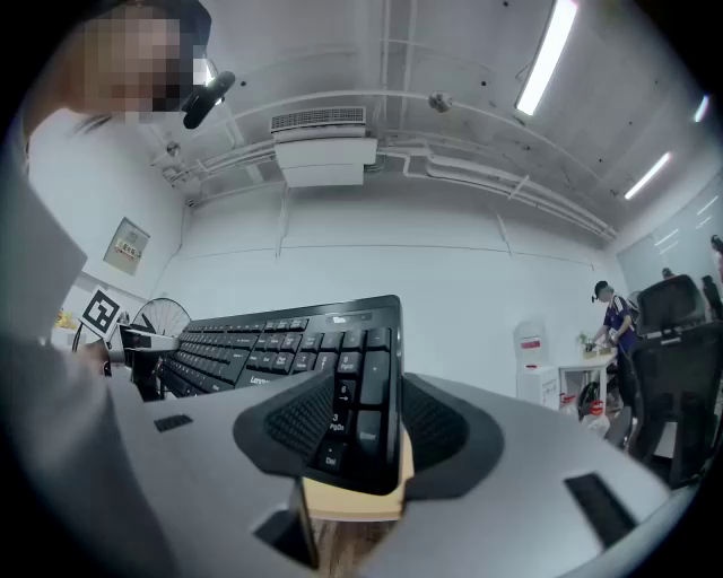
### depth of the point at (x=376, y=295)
roughly 143cm

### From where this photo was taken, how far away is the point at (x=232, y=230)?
roughly 178cm

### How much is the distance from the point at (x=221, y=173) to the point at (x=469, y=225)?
roughly 314cm

